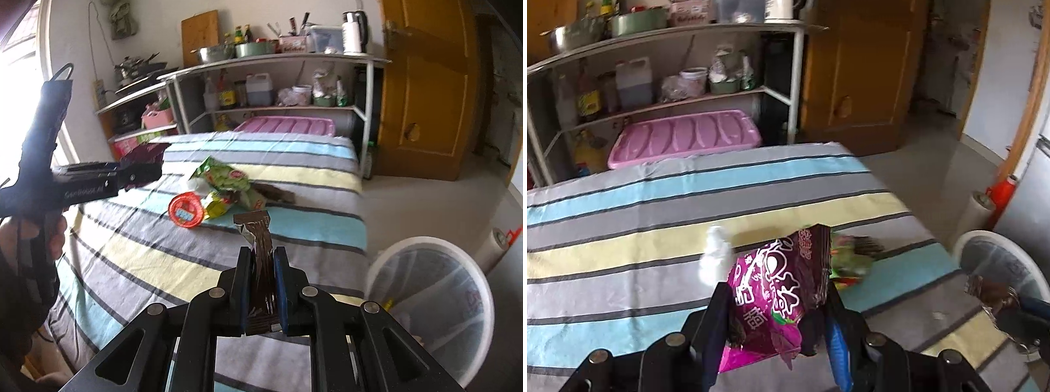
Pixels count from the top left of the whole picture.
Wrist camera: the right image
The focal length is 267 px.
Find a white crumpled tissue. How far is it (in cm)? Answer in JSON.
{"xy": [715, 254], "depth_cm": 22.1}
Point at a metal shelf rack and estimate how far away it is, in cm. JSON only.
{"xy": [684, 31], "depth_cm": 67.0}
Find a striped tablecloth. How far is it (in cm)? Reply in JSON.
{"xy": [605, 269], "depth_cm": 22.5}
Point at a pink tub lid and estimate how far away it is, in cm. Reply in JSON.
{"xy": [687, 135], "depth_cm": 89.2}
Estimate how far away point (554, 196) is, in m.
0.303
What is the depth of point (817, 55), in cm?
99.9
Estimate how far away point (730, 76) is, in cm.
106.0
